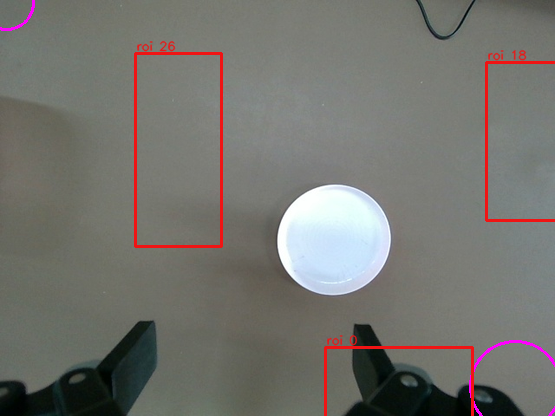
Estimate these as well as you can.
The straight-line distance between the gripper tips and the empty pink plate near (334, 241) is 41 cm.
